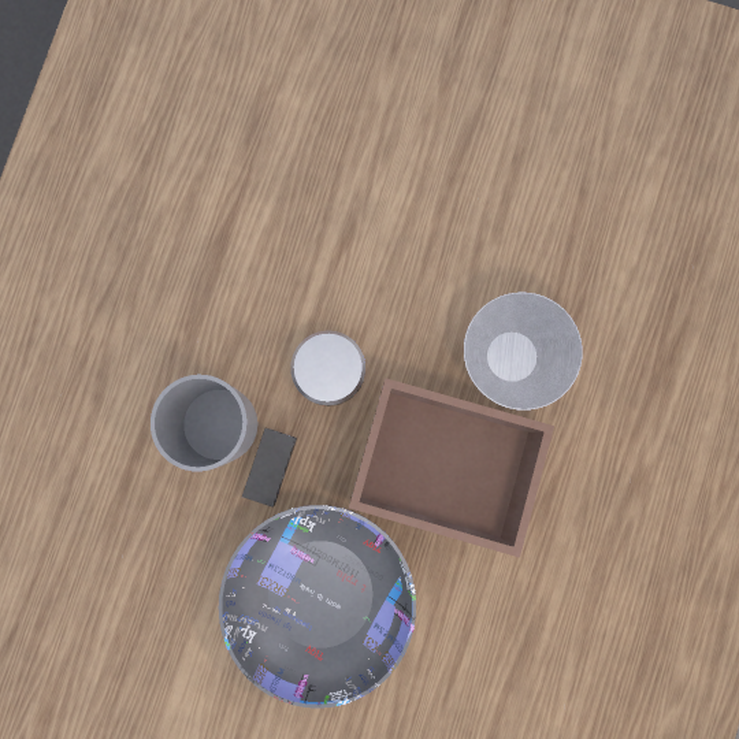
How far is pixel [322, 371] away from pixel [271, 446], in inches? Roughly 4.1 in.
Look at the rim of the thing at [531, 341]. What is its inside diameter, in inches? Roughly 5.0 in.
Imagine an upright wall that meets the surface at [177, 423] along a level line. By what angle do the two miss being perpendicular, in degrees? Roughly 87 degrees.
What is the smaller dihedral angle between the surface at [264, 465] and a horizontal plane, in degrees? Roughly 0 degrees.
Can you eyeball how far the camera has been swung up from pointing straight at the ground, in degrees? Roughly 5 degrees.
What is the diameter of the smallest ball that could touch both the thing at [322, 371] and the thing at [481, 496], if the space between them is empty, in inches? Roughly 0.9 in.
